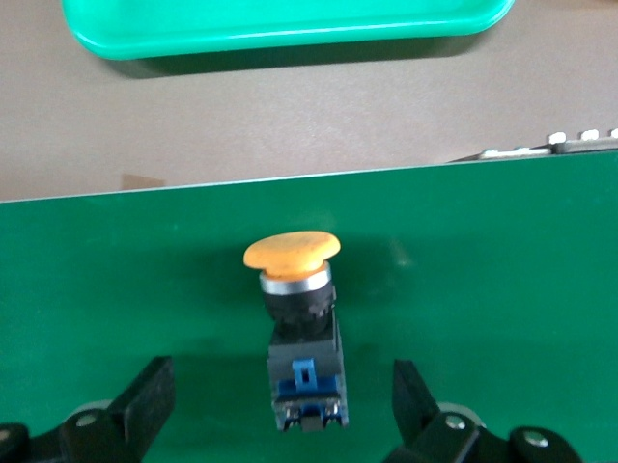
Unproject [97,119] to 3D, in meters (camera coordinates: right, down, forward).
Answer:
(-0.139, -0.074, 0.240)

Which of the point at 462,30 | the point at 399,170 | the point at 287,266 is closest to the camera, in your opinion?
the point at 287,266

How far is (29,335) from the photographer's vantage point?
0.590ft

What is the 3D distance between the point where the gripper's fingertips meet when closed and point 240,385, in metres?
0.031

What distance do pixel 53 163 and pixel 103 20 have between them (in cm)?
9.6

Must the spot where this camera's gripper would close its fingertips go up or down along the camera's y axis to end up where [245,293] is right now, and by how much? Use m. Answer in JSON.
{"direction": "up", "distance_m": 0.031}

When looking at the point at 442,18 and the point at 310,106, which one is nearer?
the point at 442,18

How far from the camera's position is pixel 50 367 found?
18.1 centimetres

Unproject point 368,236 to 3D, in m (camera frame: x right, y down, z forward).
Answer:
(0.026, 0.002, 0.171)

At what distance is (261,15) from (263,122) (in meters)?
0.064

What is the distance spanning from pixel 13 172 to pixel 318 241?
0.224 metres

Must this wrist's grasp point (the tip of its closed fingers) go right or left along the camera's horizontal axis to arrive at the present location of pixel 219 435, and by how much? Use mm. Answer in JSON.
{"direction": "left", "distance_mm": 34}

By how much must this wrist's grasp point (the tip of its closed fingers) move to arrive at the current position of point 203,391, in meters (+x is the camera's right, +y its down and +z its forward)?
(-0.042, 0.017, 0.016)

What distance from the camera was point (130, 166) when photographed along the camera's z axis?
0.243 metres

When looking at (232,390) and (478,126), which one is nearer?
(232,390)

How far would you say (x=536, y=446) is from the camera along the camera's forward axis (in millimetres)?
92

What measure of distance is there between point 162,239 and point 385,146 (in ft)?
0.471

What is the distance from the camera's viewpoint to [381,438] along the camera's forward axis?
0.587 feet

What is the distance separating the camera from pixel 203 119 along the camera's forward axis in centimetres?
23.7

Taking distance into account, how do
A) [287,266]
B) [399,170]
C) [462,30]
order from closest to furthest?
[287,266] → [399,170] → [462,30]

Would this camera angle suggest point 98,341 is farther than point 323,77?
No

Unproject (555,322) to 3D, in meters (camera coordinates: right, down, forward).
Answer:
(0.114, 0.042, 0.172)

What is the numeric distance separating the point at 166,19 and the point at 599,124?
27.6cm

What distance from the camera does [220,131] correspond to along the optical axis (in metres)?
0.238

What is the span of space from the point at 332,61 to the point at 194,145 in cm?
10.2

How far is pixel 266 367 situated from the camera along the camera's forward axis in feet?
0.583

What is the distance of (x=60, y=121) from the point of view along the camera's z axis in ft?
0.791
